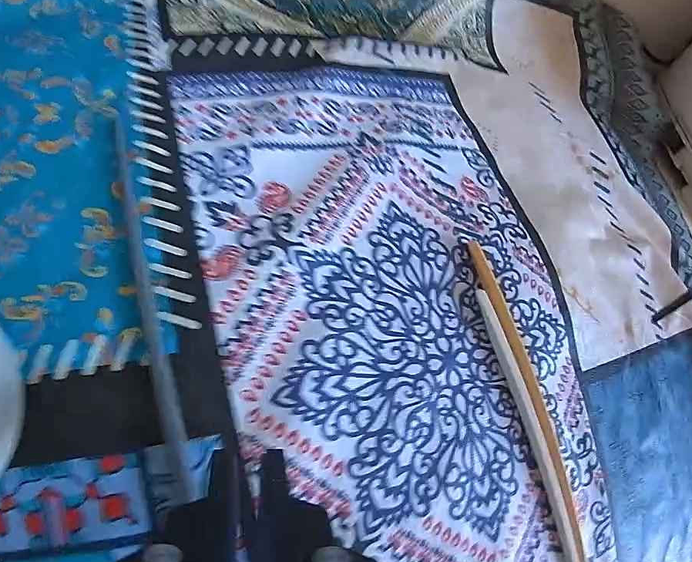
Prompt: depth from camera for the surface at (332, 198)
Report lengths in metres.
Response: 0.199 m or so.

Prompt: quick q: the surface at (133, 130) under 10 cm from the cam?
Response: No.

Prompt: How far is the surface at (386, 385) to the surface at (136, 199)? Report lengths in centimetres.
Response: Estimated: 12.0 cm.

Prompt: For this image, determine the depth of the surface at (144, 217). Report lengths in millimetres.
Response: Roughly 168 mm.

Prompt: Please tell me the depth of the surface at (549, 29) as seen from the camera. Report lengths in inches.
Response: Close to 13.2 in.

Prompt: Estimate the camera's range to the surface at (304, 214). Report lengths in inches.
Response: Roughly 7.5 in from the viewpoint.

